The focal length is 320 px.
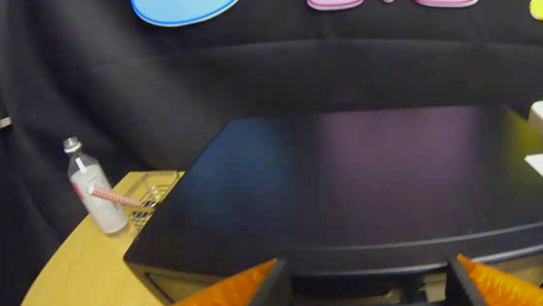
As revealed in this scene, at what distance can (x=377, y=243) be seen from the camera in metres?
0.156

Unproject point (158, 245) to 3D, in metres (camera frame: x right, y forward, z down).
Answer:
(-0.076, 0.189, 0.066)

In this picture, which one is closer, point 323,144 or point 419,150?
point 419,150

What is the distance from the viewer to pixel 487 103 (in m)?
0.590

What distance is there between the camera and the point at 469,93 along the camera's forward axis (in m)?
0.587

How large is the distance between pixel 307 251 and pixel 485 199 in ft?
0.369

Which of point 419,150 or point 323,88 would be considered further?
point 323,88

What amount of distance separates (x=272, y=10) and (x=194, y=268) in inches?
21.83

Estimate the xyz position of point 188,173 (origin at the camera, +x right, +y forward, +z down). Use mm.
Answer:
(-71, 265, 19)

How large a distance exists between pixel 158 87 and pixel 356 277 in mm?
632

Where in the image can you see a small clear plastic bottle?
(95, 194)

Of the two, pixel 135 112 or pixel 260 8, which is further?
pixel 135 112

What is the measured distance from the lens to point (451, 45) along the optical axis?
54.6 centimetres

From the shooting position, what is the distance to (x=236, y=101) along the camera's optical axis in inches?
25.87

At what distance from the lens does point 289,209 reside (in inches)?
7.83

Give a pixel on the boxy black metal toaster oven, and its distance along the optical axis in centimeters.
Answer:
[377, 192], 19.4 centimeters

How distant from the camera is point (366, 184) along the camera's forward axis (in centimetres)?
20.5

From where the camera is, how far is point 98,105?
67.0 cm

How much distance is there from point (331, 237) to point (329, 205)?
0.030 meters
